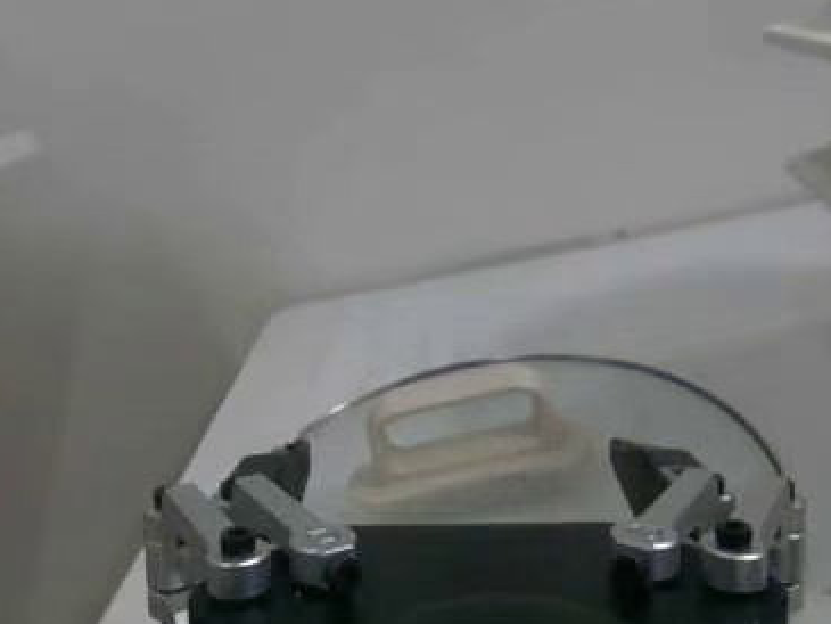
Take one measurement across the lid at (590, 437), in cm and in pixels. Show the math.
True size: about 24.9 cm
Edge pixels: (307, 442), (756, 435)
Size in pixels = sqrt((756 - 307)^2 + (442 - 435)^2) = 449 px
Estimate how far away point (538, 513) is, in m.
0.348
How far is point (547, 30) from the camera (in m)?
0.607
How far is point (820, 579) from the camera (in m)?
0.282
